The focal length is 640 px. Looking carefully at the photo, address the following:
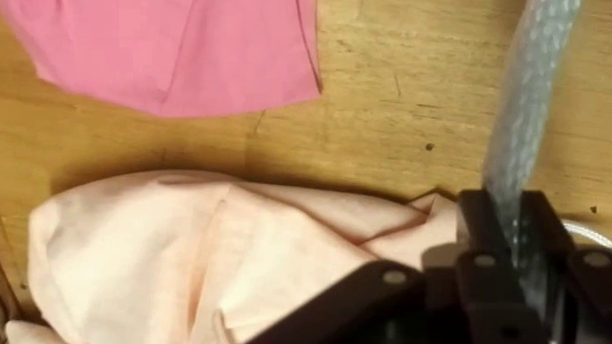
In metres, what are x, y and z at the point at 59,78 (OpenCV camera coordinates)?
(-0.128, -0.050, 0.357)

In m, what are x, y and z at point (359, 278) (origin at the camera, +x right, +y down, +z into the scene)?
(0.010, 0.020, 0.121)

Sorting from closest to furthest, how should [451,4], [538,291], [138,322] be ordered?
[538,291]
[451,4]
[138,322]

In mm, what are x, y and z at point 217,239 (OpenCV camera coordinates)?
(-44, 34, 339)

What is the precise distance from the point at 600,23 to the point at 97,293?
299 mm

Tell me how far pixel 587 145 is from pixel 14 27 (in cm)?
29.5

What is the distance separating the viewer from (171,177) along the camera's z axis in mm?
353

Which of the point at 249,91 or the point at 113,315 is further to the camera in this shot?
the point at 113,315

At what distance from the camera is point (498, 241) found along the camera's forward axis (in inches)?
5.33

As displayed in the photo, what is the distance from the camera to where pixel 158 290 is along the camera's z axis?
1.172ft

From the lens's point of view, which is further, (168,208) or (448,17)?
(168,208)

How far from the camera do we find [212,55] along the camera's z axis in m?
0.326

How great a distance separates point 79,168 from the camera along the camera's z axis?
40.4cm

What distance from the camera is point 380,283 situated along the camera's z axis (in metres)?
0.117

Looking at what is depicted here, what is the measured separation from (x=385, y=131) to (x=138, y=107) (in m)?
0.131

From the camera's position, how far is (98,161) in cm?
39.8

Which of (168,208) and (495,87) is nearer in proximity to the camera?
(495,87)

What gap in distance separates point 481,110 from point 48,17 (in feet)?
0.716

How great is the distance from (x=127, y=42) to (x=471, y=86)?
17.4 cm

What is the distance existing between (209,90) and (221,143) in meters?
0.039

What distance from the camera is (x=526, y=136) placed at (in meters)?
0.155

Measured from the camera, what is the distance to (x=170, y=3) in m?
0.315

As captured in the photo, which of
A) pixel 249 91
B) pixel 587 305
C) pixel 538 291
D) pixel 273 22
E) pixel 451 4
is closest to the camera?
pixel 587 305
